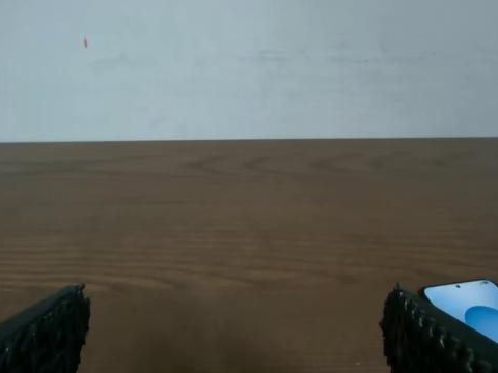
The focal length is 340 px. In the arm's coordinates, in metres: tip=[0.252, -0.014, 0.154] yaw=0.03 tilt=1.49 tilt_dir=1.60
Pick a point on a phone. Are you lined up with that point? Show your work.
Phone: pixel (472, 300)
Spot straight below the gripper: below the image
Offset right in the image ≈ 0.209 m
Offset up in the image ≈ 0.138 m
Image right, in the arm's axes = (cos(yaw), sin(yaw)) = (cos(0.03), sin(0.03)) = (1.000, 0.030)
Image up, in the arm's axes = (-sin(yaw), cos(yaw)) = (-0.030, 1.000)
Move = offset right × image right + offset up × image up = 0.209 × (1.000, 0.030) + 0.138 × (-0.030, 1.000) = (0.205, 0.144) m
Target = tip + move = (0.252, -0.014) + (0.205, 0.144) = (0.457, 0.130) m
Length of the move = √(0.205² + 0.144²) = 0.251 m
Lined up (within 0.02 m)? 0.251 ≥ 0.02, so no
